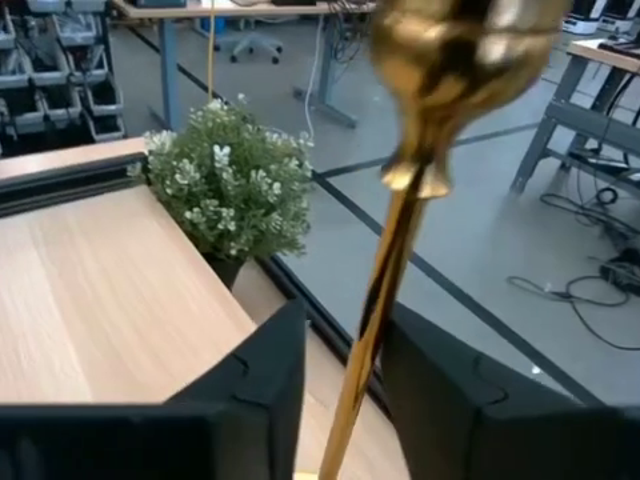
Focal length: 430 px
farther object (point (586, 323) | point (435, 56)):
point (586, 323)
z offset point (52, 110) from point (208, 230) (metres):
1.51
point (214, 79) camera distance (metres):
3.37
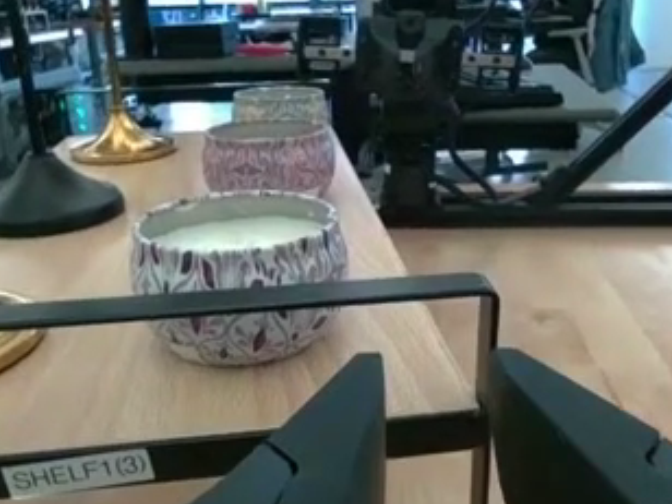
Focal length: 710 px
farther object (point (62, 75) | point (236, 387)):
point (62, 75)
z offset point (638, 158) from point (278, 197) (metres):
0.60
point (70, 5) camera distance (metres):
5.38
